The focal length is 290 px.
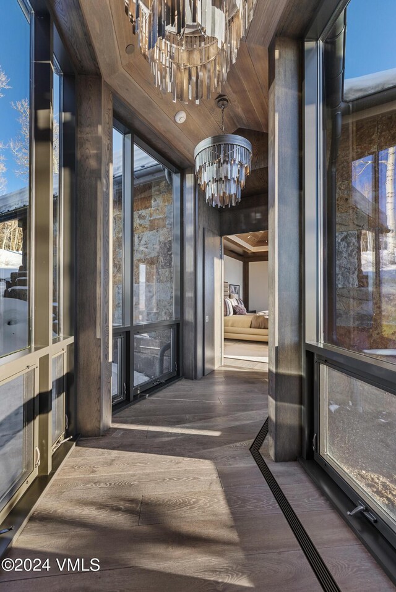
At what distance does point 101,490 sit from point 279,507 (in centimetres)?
101

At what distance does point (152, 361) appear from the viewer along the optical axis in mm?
3627

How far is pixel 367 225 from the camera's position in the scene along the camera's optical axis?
1.57 m

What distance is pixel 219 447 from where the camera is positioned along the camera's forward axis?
2.21 meters

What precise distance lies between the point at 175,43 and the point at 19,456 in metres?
2.32

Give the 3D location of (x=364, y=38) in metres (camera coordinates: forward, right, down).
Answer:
(1.61, 0.92, -1.43)

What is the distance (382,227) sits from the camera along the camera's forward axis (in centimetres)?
145

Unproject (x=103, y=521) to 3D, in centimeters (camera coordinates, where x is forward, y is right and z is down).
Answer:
(146, -47, 113)

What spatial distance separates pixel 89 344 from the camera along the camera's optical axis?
2379 millimetres

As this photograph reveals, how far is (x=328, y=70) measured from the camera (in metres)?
1.96

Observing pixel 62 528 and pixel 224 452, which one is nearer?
pixel 62 528

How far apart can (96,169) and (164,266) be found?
5.52 feet

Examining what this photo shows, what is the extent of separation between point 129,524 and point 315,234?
203cm

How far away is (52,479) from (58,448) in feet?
1.18

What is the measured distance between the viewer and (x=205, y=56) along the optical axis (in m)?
1.44

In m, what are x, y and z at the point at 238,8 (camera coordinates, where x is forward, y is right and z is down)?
(1.11, 0.15, -1.10)

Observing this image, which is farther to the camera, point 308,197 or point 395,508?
point 308,197

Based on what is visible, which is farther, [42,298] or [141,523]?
[42,298]

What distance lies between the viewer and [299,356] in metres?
2.06

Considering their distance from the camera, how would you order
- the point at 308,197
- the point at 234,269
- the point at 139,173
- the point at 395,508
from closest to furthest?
the point at 395,508 → the point at 308,197 → the point at 139,173 → the point at 234,269

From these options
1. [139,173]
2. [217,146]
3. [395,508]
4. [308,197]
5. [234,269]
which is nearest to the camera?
[395,508]

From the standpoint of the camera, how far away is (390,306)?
4.62 ft

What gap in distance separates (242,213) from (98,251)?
2.98 metres
